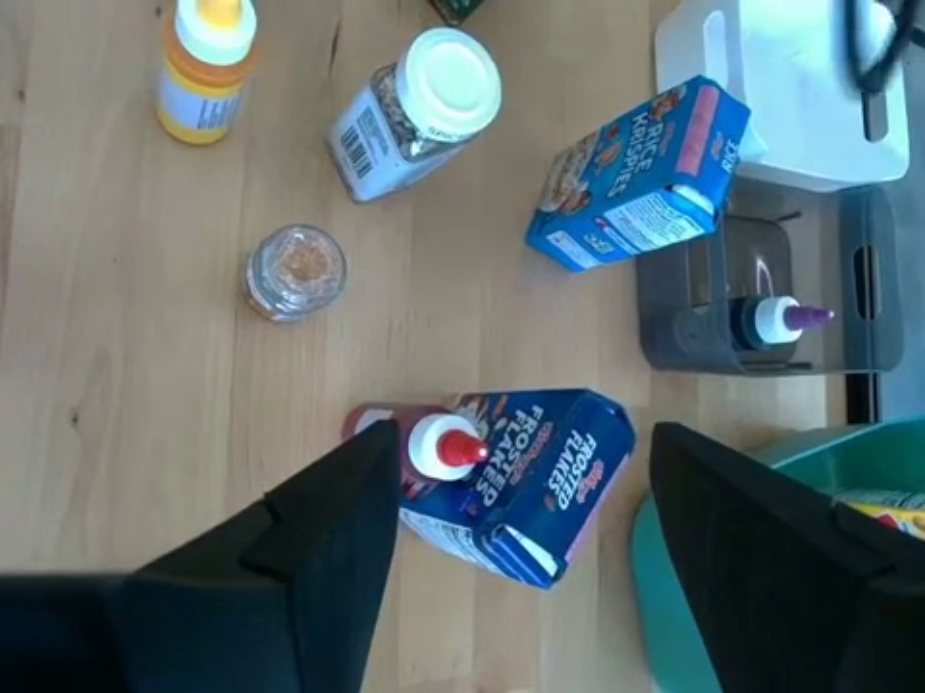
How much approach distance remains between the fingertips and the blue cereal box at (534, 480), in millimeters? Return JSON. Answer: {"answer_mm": 118}
